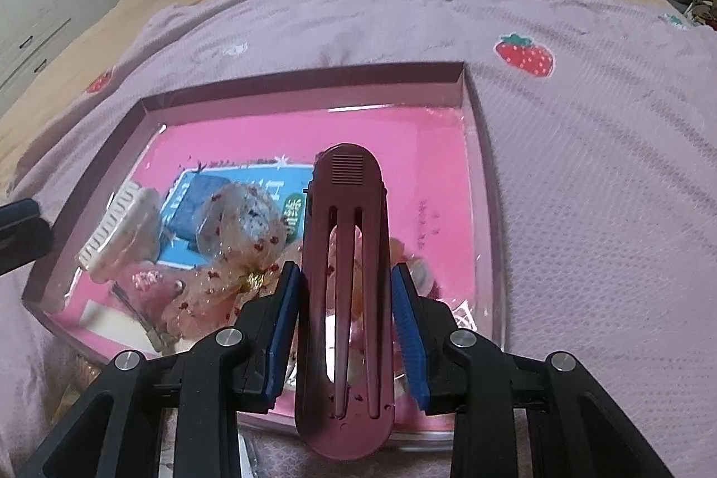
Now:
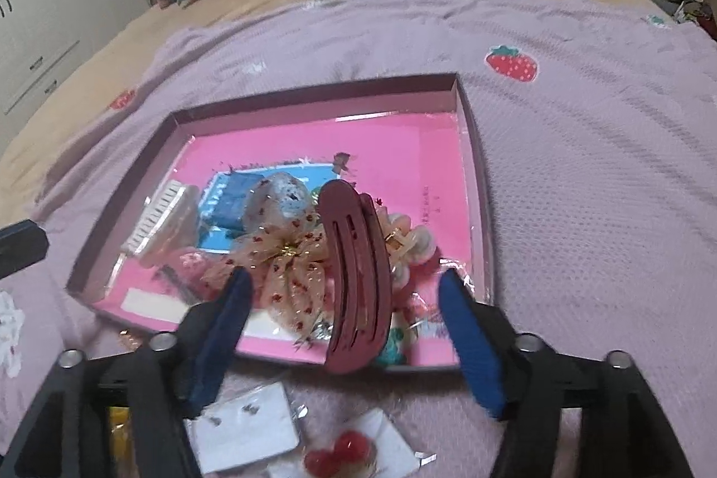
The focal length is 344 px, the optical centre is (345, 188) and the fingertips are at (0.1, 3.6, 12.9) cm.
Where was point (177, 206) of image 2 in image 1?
[133, 212]
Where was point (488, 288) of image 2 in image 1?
[497, 332]
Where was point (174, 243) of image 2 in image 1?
[131, 253]
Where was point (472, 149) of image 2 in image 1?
[481, 154]
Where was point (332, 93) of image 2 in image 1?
[319, 80]
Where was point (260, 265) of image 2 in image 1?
[219, 305]
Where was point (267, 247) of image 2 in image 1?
[226, 282]
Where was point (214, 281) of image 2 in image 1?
[167, 309]
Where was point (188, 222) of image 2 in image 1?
[146, 230]
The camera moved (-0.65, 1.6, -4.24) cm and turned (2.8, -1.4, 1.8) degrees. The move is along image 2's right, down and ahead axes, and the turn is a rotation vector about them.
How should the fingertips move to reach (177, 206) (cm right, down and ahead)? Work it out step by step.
Same point in image 1: (133, 212)
Lens distortion: too large to triangulate
Depth ≈ 23.5 cm
Right of the camera ≈ -12.5 cm
Down from the camera ≈ 1.4 cm
From the fingertips = (right, down, depth) - fingertips = (-12.5, 1.4, 23.5) - (0.1, 3.6, 12.9) = (-12.6, -2.2, 10.6) cm
Would the fingertips close on that exact spot? no
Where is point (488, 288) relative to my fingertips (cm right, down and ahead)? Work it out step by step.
Same point in image 1: (497, 332)
Lens distortion: too large to triangulate
Depth ≈ 15.0 cm
Right of the camera ≈ 6.9 cm
Down from the camera ≈ 4.8 cm
From the fingertips = (right, down, depth) - fingertips = (6.9, 4.8, 15.0) - (0.1, 3.6, 12.9) = (6.8, 1.2, 2.1) cm
Would the fingertips close on that exact spot? no
